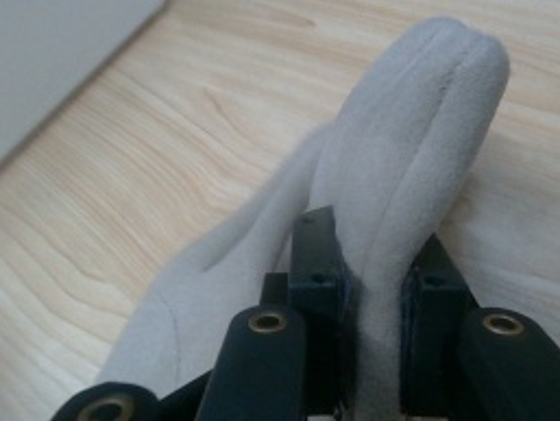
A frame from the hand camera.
Question: I want the one farther from the camera, the spot at (371, 356) or the spot at (526, 158).
Answer: The spot at (526, 158)

Question: How far away from the viewer does the spot at (262, 118) sit? No need to be exact.
Answer: 21 cm

Question: What depth does the camera see the spot at (484, 195) at? No need to be exact.
Answer: 16 cm

Question: What distance separates the spot at (484, 195) from the spot at (46, 149)? No need to be exact.
Answer: 21 cm

Question: Distance, the spot at (371, 356) to the spot at (534, 179)? No need to be exact.
Answer: 11 cm

Question: Assess if the spot at (105, 160) is at a larger distance from the camera than the spot at (534, 179).
Answer: Yes

Question: Can you tell how far the spot at (46, 149) is from the camera? No need to be exact.
Answer: 25 cm

